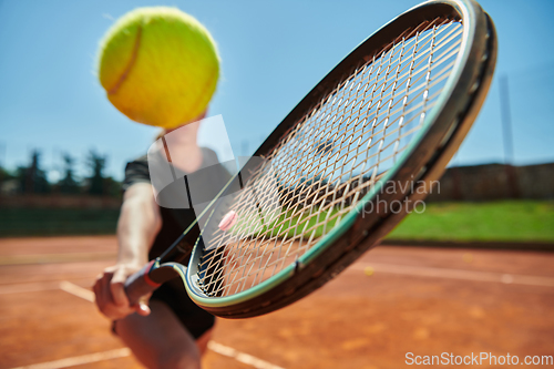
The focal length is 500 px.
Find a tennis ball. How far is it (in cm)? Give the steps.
Location: (158, 67)
Edge pixels: (112, 27), (205, 108)
Span in the image = sqrt((205 - 112)^2 + (108 - 27)^2) = 123 px
Physical span: about 6.7 cm
Depth = focal length * physical span / span in the image = 500 * 6.7 / 123 = 27.2 cm
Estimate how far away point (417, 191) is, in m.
0.143
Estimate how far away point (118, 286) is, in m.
0.207
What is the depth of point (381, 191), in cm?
14.3
